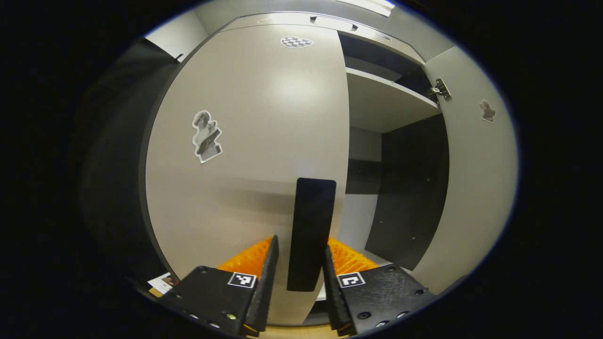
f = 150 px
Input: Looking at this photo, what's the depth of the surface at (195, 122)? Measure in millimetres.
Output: I'd say 124 millimetres.
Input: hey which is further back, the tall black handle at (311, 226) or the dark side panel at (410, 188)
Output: Probably the dark side panel.
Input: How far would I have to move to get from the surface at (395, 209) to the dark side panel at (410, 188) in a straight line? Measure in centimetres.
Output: Just about 8.7 centimetres.
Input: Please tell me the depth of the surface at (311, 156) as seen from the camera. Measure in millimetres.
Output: About 136 millimetres from the camera.
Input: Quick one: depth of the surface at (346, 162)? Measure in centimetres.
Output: Looks like 13.9 centimetres.
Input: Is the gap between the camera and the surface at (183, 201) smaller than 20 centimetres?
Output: Yes
